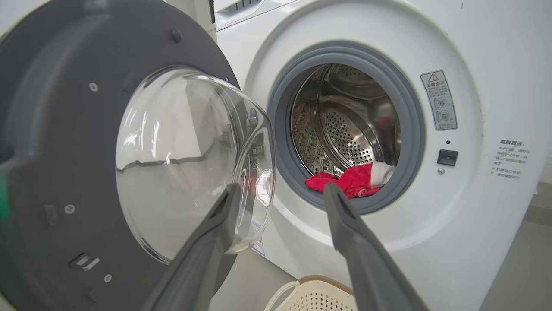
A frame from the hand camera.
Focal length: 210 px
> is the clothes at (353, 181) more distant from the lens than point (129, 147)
Yes.
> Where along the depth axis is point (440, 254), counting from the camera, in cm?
Looks like 33 centimetres.
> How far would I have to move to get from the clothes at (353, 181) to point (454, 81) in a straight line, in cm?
About 26 centimetres apart.
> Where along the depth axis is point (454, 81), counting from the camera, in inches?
Roughly 10 inches from the viewpoint.
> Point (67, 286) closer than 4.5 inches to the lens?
No.
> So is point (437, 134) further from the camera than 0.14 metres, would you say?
Yes.
